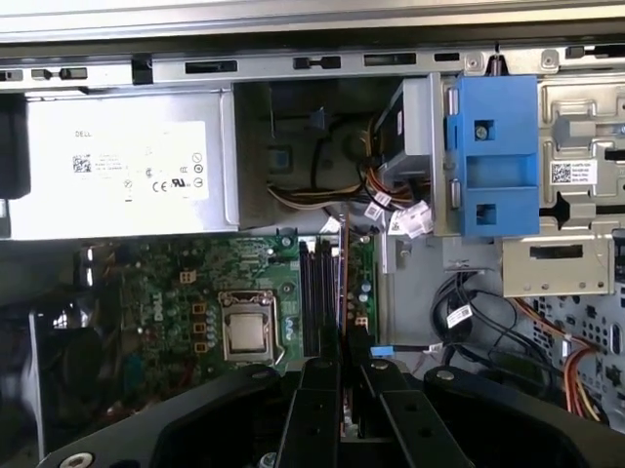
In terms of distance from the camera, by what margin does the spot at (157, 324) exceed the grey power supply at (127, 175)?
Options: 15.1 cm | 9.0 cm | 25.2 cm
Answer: 15.1 cm
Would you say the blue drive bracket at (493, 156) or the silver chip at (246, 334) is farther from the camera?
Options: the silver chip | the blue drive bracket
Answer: the silver chip
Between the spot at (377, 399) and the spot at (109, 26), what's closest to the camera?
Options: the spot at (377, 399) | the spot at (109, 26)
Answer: the spot at (377, 399)
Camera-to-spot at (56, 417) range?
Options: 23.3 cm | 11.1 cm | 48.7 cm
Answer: 23.3 cm
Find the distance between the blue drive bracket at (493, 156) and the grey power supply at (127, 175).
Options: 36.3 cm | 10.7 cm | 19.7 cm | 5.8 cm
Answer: 19.7 cm
